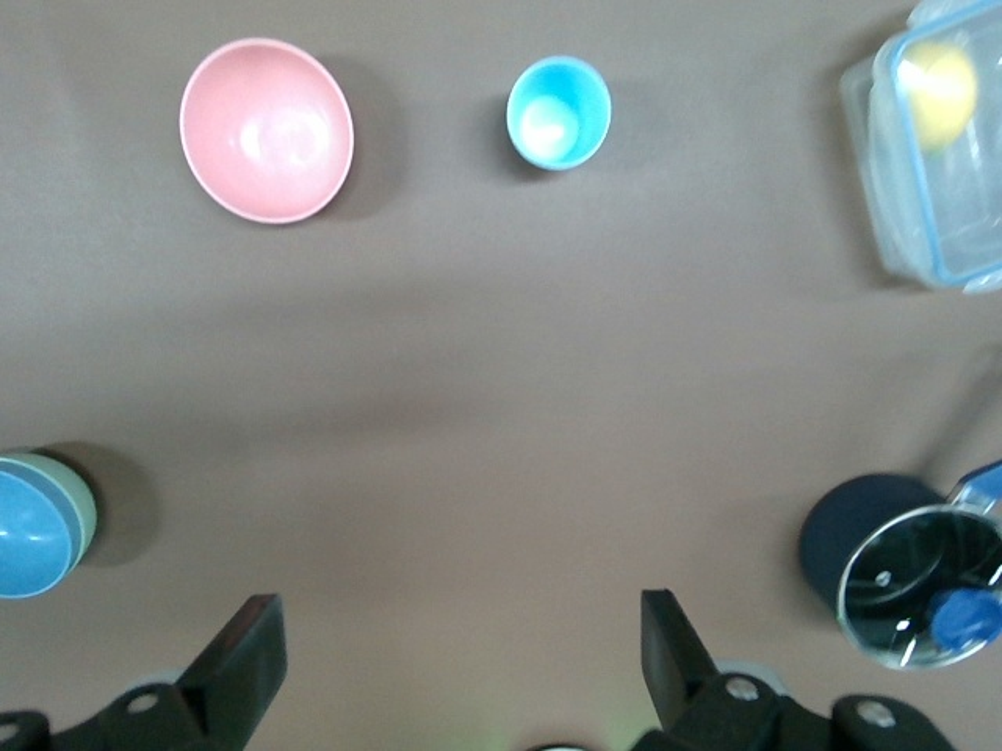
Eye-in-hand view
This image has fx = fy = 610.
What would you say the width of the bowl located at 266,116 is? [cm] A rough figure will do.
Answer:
That'd be about 14 centimetres.
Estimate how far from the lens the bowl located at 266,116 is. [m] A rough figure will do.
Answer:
Close to 0.51 metres.
